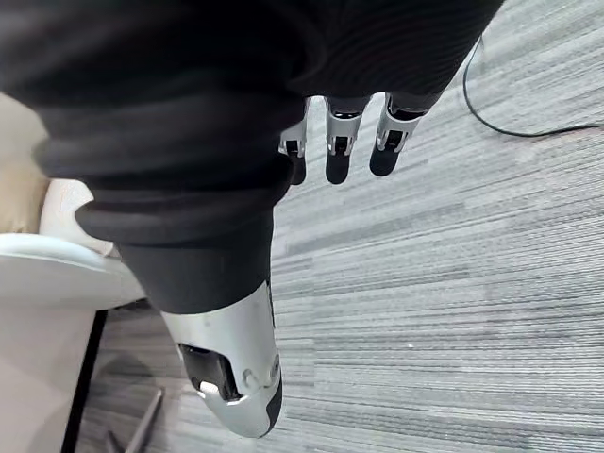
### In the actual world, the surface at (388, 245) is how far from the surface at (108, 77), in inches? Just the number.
24.7

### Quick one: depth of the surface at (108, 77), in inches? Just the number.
1.6

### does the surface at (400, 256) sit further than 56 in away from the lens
No.

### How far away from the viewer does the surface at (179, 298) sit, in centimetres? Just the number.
6.4

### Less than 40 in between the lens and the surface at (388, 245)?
Yes.

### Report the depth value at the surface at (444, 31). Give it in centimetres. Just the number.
6.1

